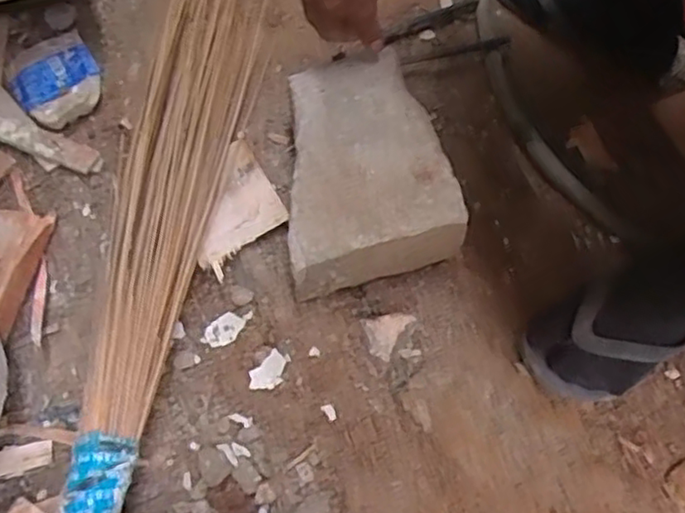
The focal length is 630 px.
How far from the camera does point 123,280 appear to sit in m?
0.585

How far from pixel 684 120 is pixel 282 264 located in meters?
0.511

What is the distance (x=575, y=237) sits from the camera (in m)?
0.695

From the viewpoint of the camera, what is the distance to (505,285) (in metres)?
0.670

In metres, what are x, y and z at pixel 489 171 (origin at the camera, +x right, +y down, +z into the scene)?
(0.171, -0.100, 0.721)

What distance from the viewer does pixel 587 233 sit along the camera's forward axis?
0.698 m

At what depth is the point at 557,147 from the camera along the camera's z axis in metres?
0.810

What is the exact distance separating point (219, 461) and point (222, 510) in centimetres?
4.2

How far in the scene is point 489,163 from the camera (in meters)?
0.729

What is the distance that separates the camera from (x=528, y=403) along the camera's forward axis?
618mm

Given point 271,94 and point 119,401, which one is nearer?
point 119,401

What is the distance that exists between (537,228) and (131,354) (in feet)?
1.422

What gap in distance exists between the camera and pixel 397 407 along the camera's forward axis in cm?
60.7

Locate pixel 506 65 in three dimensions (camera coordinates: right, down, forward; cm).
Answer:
(21.2, -24.7, 78.4)

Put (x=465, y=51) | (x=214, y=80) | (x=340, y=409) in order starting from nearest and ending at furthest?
(x=340, y=409)
(x=214, y=80)
(x=465, y=51)

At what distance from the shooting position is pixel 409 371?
626 millimetres

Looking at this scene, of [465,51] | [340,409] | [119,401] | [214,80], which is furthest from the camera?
[465,51]

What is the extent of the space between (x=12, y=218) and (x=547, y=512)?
0.582 m

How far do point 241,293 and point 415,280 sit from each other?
0.587 ft

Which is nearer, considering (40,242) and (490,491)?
(490,491)

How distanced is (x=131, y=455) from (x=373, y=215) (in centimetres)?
28.2

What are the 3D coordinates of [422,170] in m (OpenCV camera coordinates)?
(0.075, -0.081, 0.578)

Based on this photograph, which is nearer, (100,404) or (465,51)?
(100,404)
